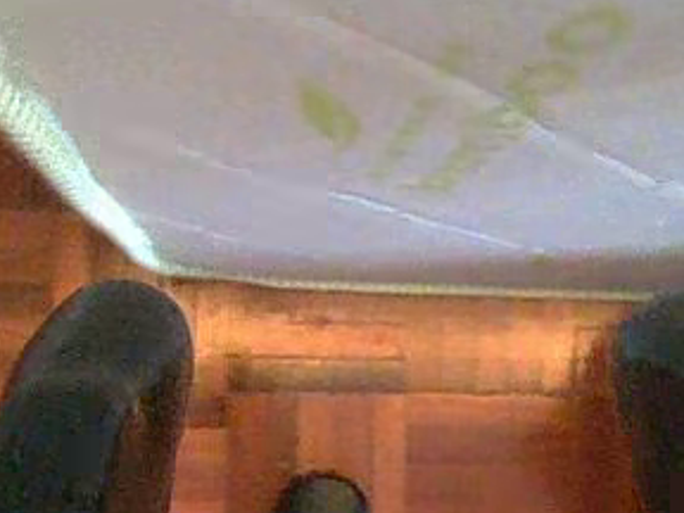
Prompt: How far is it from point (521, 374) over to point (526, 300)? Measure in cm.
Response: about 5.2 cm

Prompt: the camera and point (293, 317) less than 90 cm apart?
Response: yes

Prompt: What's the distance to point (191, 198) from the camera position? Measure in cm.
Response: about 38.7 cm

Prompt: point (521, 174) or point (409, 136) nearer to camera
Response: point (409, 136)

Prompt: What distance is there between point (521, 174) and point (409, 136)? Measure in cm.
Response: about 5.9 cm

Prompt: Tell me the distance from the viewpoint to point (466, 110). Measure in cm.
Response: about 25.1 cm

Prompt: What's the camera depth reading for point (526, 300)? Measure in cm.
Response: about 68.5 cm

